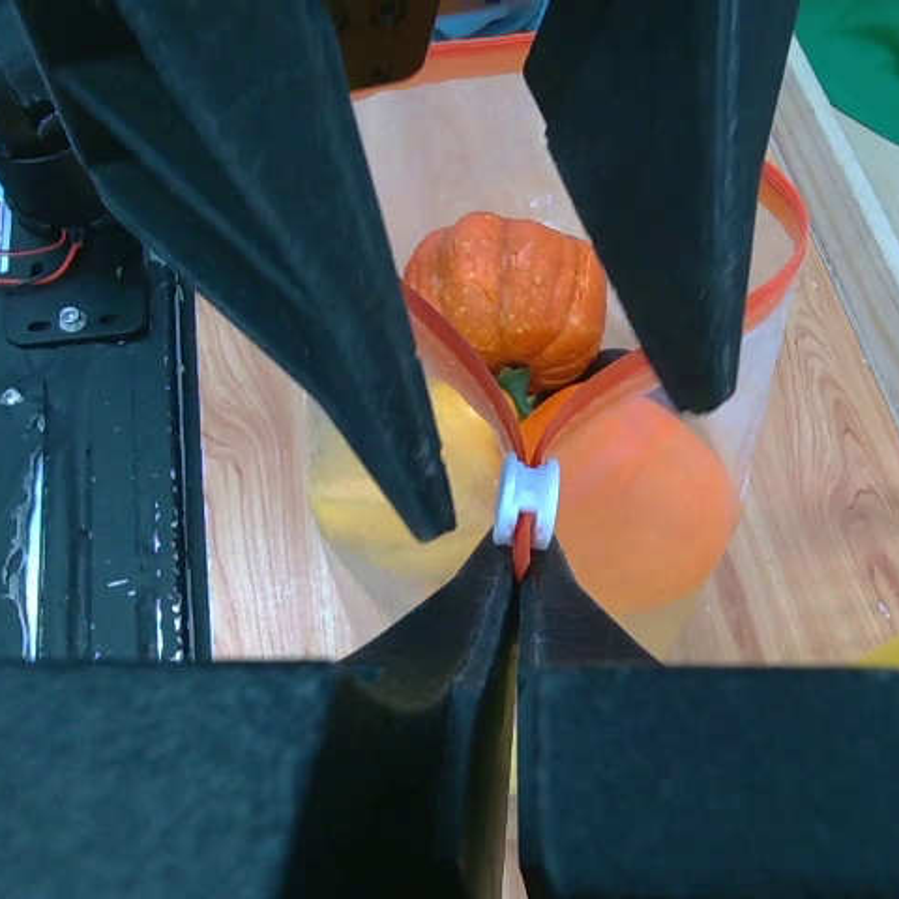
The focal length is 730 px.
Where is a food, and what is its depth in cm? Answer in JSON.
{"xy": [515, 285], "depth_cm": 25.6}
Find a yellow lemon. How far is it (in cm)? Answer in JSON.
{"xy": [358, 519], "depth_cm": 24.9}
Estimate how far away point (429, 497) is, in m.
0.10
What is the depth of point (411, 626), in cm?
9.0
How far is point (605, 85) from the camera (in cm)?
11.8
